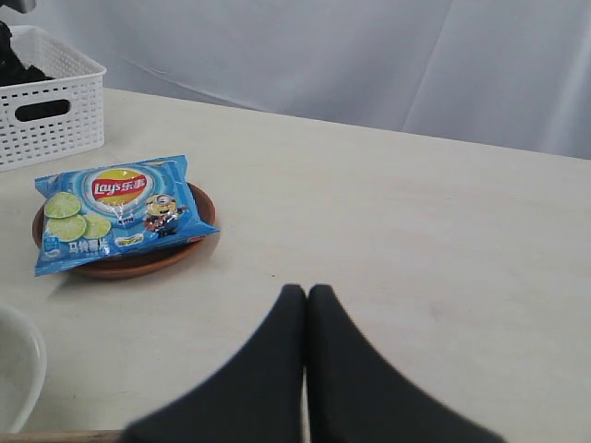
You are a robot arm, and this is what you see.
Is it the case that the spot at (146,208) is closer to the camera than the spot at (322,89)?

Yes

Is it the case that the spot at (247,391) is closer to the camera than the spot at (464,196)?

Yes

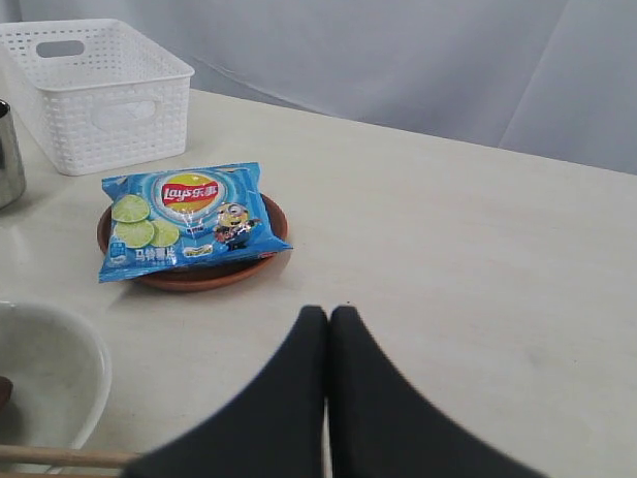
Is it the case that the spot at (327,343) is closer to the camera than the spot at (217,284)?

Yes

Is it the case that the spot at (408,202) is closer to the camera than the spot at (297,312)?

No

